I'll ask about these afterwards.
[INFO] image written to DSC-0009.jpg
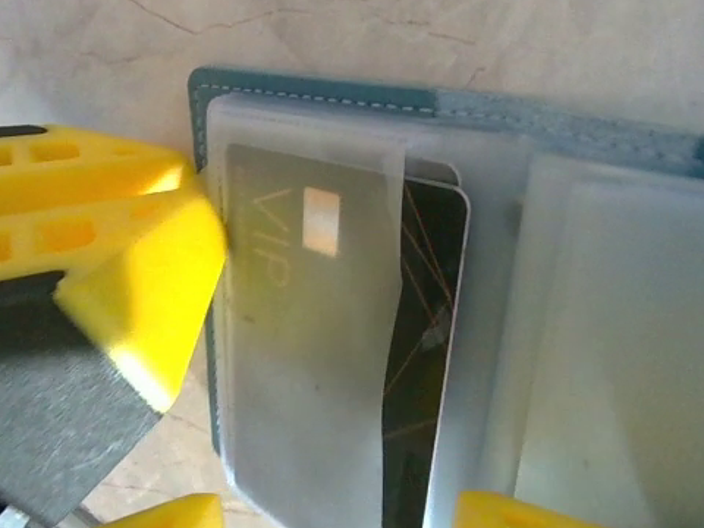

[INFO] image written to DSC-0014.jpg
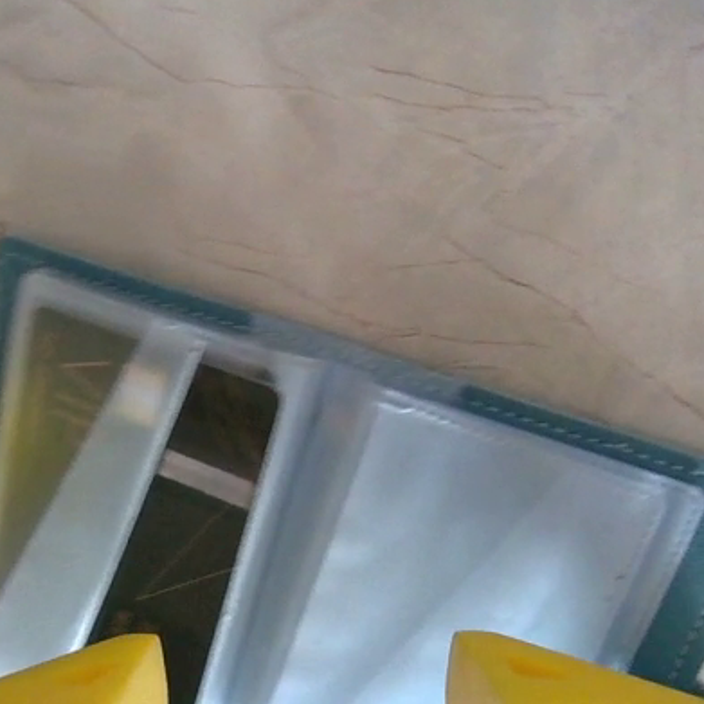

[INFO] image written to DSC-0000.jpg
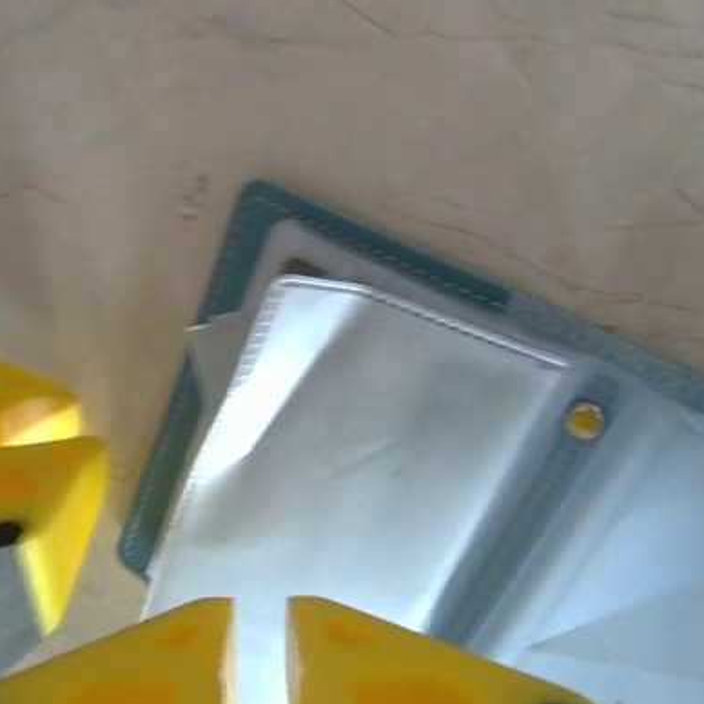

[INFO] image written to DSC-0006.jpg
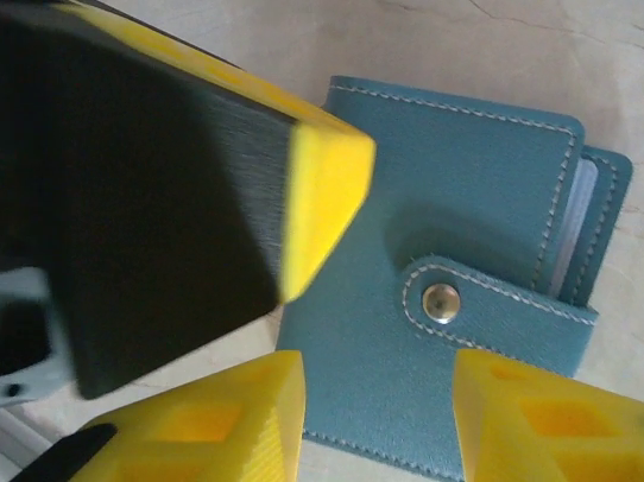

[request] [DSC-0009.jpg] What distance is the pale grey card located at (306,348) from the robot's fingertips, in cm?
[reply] 3.7 cm.
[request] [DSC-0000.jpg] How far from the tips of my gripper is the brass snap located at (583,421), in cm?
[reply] 6.9 cm.
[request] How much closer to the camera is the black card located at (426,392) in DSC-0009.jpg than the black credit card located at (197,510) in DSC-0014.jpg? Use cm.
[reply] 4.0 cm.
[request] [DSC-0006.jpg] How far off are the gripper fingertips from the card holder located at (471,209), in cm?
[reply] 4.8 cm.
